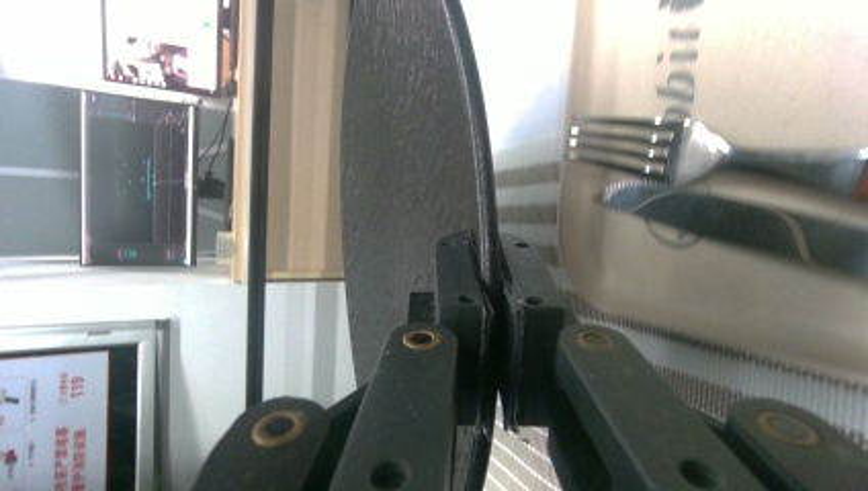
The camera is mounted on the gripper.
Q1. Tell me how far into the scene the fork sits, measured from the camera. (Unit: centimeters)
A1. 17.4

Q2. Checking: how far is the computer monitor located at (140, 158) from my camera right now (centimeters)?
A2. 156.4

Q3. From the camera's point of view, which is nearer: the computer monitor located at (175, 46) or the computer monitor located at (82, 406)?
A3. computer monitor located at (82, 406)

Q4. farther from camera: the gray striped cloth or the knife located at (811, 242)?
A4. gray striped cloth

